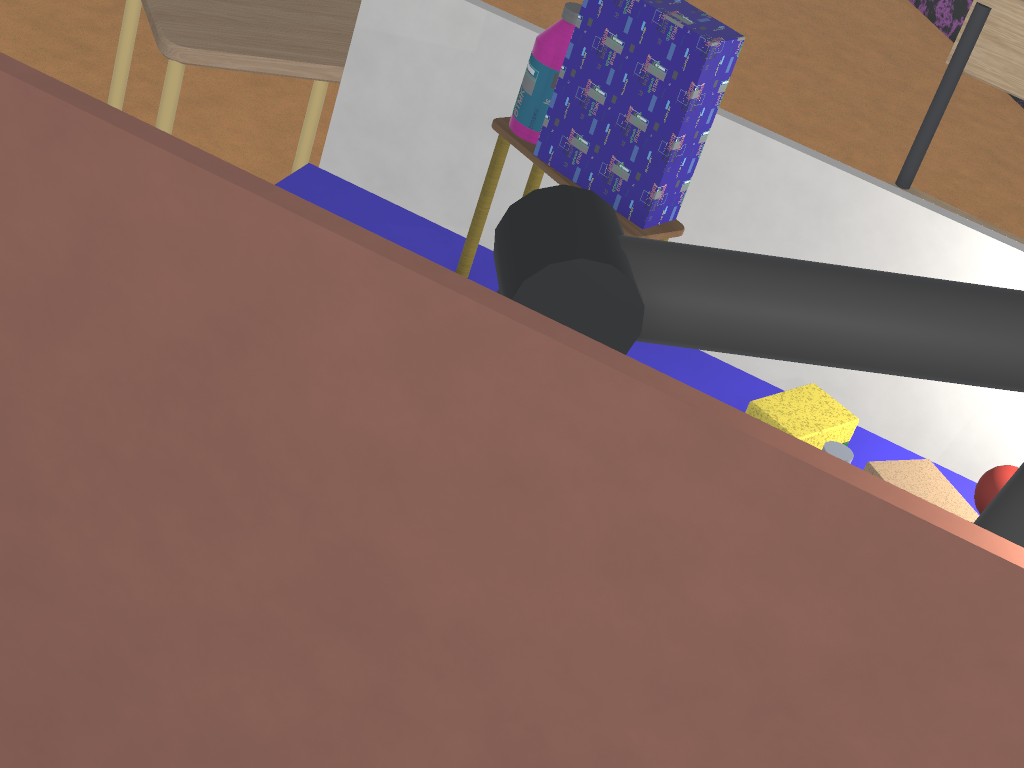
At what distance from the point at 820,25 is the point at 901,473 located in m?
3.614

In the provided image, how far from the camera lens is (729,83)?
477.7 cm

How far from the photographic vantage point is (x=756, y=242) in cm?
212.2

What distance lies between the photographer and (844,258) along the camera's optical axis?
2088 mm

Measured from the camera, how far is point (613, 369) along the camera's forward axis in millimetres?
1047

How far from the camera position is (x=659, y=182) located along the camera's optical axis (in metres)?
1.884

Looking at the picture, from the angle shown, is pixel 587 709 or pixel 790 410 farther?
pixel 790 410

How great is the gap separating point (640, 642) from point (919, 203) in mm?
1048

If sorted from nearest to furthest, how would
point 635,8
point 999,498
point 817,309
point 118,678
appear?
1. point 118,678
2. point 817,309
3. point 999,498
4. point 635,8

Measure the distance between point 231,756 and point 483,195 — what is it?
912 millimetres

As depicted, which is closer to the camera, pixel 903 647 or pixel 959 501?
pixel 903 647

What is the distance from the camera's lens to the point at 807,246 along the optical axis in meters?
2.099

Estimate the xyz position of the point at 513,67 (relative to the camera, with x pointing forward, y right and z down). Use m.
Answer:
(2.153, 0.002, -0.371)

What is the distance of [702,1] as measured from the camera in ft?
17.184

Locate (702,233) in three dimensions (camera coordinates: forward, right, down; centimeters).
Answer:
(214.5, 22.3, -17.6)

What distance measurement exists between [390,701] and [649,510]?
0.255 meters

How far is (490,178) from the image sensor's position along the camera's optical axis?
204.8cm
